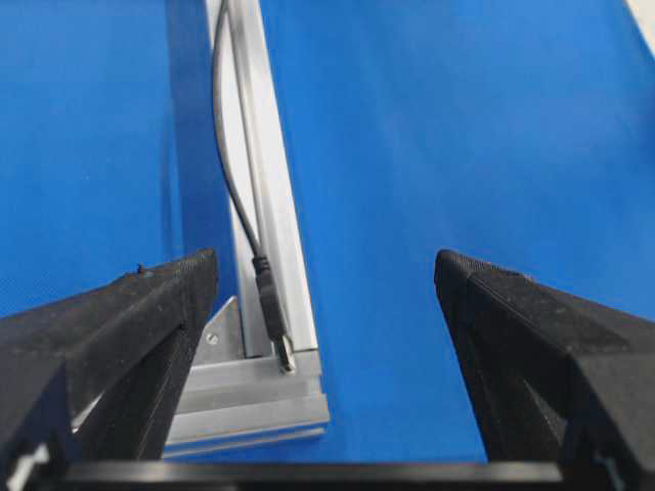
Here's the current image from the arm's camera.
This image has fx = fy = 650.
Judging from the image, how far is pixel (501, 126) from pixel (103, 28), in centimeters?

Just about 24.3 cm.

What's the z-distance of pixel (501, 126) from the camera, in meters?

It's roughly 0.387 m from the lens.

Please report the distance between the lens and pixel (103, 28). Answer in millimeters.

Close to 385 mm.

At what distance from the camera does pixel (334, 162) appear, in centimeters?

Maybe 35.8 cm.

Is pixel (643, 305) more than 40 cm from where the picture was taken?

nope

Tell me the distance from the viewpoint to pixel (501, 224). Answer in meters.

It's roughly 0.352 m from the lens.

